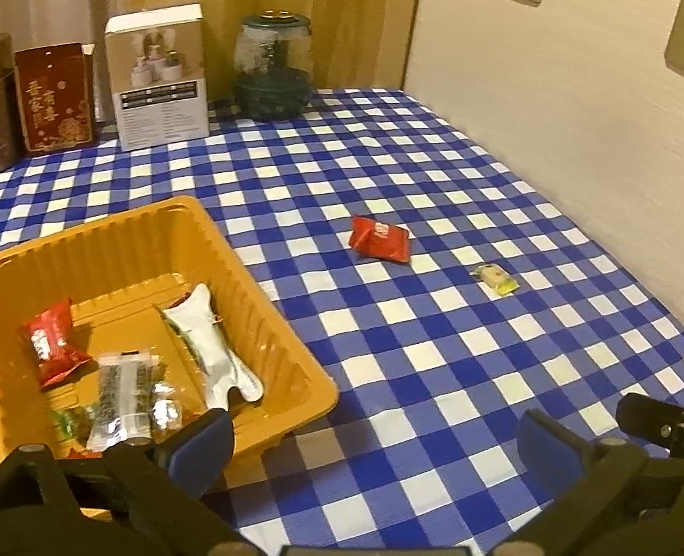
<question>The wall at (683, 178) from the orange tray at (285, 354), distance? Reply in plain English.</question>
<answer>Approximately 0.442 meters.</answer>
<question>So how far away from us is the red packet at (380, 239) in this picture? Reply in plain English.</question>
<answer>Approximately 0.480 meters.</answer>
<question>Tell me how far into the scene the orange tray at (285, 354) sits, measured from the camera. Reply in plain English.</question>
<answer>Looks like 0.309 meters.</answer>
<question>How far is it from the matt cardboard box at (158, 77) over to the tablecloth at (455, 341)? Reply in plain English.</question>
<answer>Straight line: 0.518 meters.</answer>
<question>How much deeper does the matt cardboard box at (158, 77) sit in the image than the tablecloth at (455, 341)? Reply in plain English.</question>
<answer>Around 0.187 meters deeper.</answer>
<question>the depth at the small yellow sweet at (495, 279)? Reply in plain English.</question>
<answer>Roughly 0.466 meters from the viewpoint.</answer>
